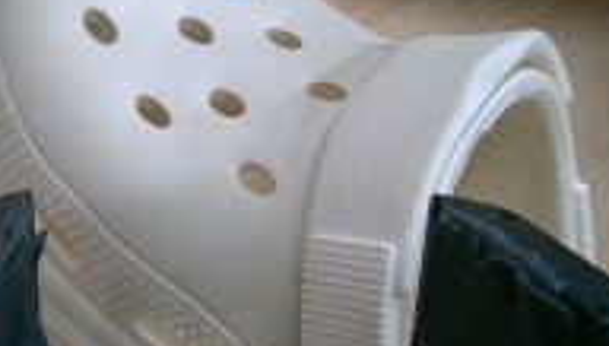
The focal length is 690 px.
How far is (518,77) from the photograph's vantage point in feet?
0.477

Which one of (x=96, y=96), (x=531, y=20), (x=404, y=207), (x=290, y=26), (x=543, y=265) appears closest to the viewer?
(x=543, y=265)

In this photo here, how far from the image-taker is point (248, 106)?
0.151 metres

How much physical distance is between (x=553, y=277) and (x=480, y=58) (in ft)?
0.214

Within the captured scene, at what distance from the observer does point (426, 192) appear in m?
0.126

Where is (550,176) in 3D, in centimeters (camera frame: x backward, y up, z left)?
(-17.4, -0.1, -5.5)

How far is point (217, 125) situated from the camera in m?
0.147

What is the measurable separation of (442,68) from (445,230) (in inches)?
2.00

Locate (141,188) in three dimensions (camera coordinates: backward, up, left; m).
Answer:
(-0.142, -0.003, 0.034)

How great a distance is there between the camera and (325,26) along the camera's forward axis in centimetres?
17.2

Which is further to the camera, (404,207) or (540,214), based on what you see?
(540,214)

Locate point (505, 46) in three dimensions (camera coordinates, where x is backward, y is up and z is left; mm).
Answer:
(-142, 23, -37)

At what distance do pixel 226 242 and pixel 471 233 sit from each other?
57 millimetres

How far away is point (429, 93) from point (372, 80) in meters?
0.013

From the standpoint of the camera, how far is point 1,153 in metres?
0.152

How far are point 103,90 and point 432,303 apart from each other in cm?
8.4

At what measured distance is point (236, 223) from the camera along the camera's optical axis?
0.138 m

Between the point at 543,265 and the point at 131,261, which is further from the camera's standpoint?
the point at 131,261

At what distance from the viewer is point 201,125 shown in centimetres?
14.7

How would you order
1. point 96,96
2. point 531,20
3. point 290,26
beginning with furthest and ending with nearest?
point 531,20 > point 290,26 > point 96,96

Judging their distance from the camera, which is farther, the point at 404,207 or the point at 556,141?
the point at 556,141

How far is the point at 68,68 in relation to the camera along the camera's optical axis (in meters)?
0.147

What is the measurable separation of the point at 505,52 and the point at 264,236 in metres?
0.057
